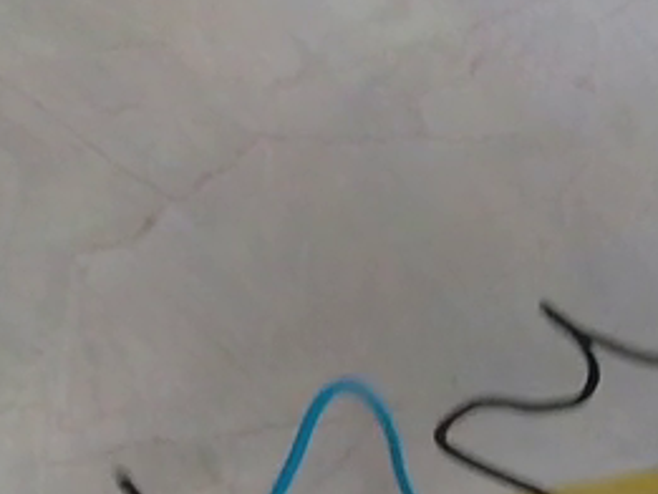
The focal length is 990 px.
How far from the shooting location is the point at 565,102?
0.36m

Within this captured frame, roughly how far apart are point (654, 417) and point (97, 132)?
0.688 ft

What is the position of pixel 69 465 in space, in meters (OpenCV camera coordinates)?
(-0.061, 0.051, 0.226)

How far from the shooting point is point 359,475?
10.64 inches

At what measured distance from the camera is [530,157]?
34.6cm

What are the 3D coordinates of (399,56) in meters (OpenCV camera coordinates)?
(0.021, -0.059, 0.326)

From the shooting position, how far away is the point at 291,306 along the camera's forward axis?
0.27 m

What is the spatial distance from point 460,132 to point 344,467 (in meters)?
0.12

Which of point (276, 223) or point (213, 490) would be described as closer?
point (213, 490)

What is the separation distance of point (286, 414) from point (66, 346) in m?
0.06

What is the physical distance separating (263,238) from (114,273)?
1.83 inches

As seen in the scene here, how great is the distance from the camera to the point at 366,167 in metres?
0.30

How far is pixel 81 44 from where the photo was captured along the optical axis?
0.26 meters

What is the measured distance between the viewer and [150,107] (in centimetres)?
26.8

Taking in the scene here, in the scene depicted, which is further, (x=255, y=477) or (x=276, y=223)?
(x=276, y=223)

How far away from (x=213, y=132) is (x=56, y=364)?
0.08 m

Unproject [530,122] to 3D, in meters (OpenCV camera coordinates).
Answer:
(0.067, -0.041, 0.351)

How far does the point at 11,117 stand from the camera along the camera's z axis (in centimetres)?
24.4

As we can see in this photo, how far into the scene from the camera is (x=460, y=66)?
340 mm

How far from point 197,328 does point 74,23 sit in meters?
0.09
